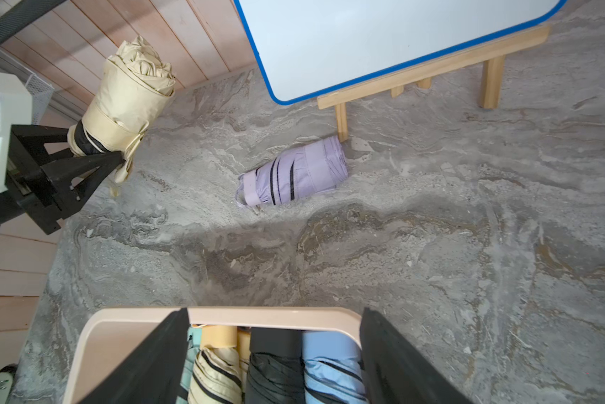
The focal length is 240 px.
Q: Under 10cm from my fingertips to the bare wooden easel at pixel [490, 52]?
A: no
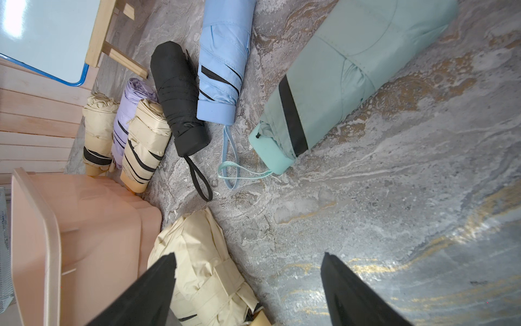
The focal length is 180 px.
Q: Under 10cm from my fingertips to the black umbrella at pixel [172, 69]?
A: no
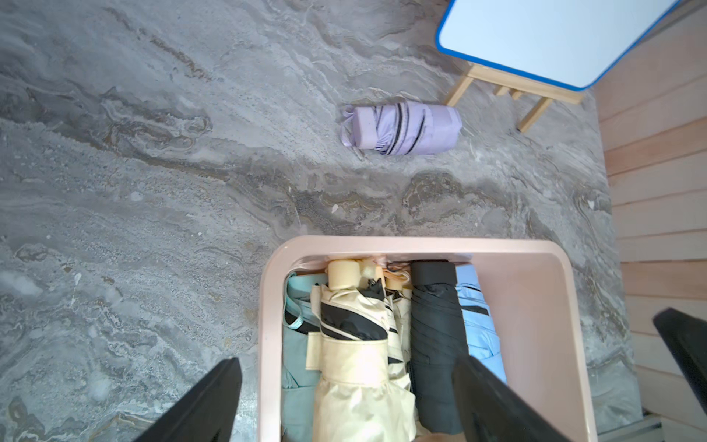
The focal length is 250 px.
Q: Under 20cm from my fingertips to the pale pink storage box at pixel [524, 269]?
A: no
